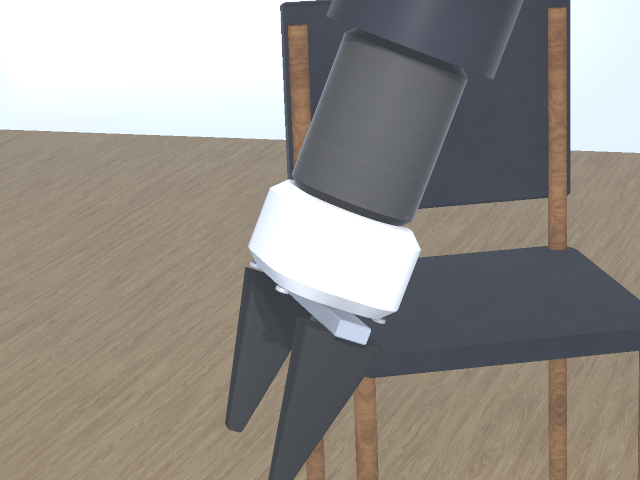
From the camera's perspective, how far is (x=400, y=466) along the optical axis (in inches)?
122.39

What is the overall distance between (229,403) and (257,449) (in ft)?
8.374

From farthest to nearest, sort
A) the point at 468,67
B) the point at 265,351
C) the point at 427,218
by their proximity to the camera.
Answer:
the point at 427,218 → the point at 265,351 → the point at 468,67

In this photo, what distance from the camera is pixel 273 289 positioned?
0.667m

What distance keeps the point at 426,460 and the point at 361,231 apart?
8.379 ft

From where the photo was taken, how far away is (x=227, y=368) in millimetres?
3625

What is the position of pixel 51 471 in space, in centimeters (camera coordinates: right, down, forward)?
(-46.5, 40.1, 314.5)

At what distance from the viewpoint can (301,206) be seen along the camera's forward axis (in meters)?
0.615

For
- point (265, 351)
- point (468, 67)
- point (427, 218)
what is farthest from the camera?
point (427, 218)

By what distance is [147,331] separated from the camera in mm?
3871

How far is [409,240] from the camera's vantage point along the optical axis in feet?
2.038

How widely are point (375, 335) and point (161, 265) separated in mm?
2056

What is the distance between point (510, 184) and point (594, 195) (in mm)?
2221

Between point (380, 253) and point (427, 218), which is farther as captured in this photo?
point (427, 218)

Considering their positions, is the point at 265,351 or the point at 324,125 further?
the point at 265,351

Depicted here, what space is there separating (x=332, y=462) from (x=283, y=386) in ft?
1.311

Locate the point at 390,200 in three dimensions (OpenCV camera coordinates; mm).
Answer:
(24, -13, 618)

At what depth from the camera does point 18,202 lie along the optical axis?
197.17 inches

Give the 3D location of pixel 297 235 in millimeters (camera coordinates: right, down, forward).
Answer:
(-8, -2, 612)

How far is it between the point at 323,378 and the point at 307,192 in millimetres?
65

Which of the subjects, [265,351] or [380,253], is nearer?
[380,253]

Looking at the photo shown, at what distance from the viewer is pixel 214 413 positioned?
3.386m

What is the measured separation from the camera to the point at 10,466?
10.413 ft
